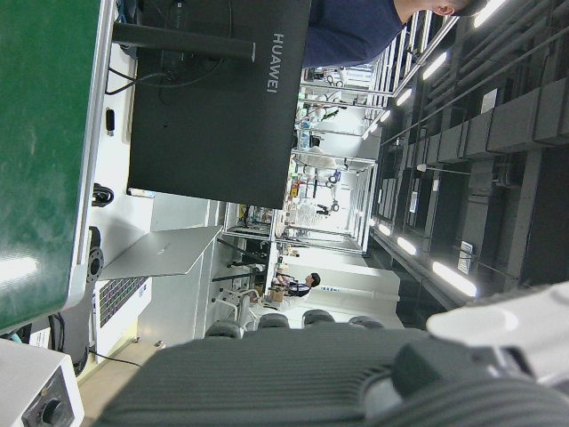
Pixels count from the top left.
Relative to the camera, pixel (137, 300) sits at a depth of 42.0 inches.
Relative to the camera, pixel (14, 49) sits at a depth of 10.2 inches.
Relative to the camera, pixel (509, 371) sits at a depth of 3.0 inches.
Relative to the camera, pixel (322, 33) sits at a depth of 43.6 inches.
